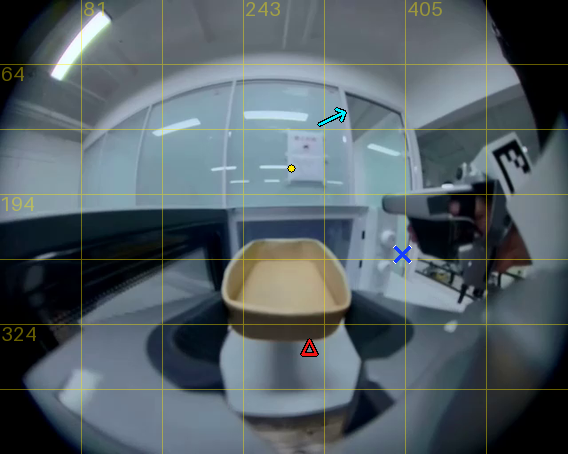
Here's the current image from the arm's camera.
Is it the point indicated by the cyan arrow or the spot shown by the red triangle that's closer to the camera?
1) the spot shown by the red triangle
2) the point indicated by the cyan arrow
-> 1
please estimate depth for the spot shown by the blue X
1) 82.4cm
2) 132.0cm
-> 2
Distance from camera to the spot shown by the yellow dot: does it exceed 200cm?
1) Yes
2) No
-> 2
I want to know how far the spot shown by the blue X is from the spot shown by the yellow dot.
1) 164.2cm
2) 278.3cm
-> 1
